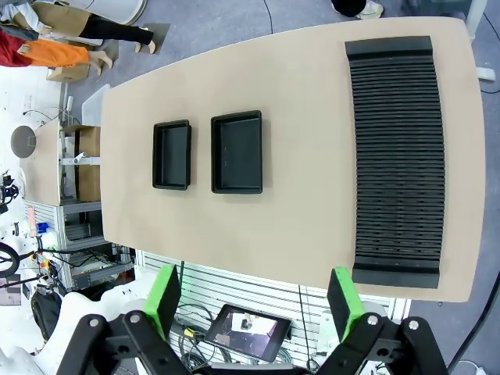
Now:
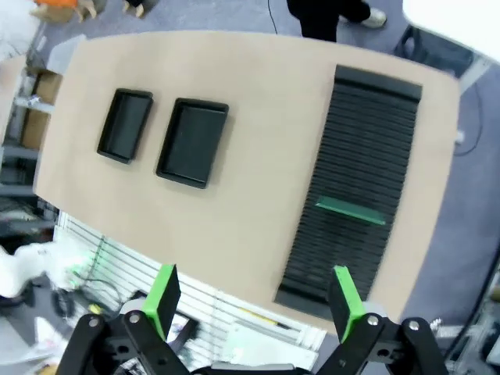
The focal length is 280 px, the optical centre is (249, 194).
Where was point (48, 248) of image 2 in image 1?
[132, 286]
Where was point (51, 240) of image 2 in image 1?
[133, 279]
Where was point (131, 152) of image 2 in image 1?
[186, 178]
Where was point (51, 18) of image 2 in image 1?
[70, 78]
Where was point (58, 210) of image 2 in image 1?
[133, 250]
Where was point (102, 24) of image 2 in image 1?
[121, 69]
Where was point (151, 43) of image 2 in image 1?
[172, 75]
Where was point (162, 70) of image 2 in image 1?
[190, 96]
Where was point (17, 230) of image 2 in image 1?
[97, 280]
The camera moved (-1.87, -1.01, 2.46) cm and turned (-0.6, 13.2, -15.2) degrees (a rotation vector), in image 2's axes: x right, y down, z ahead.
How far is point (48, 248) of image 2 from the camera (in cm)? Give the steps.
In image 1: (132, 286)
Lens distortion: too large to triangulate
Estimated depth ≈ 80.1 cm
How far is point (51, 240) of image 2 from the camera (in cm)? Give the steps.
In image 1: (133, 279)
Lens distortion: too large to triangulate
Estimated depth ≈ 203.3 cm
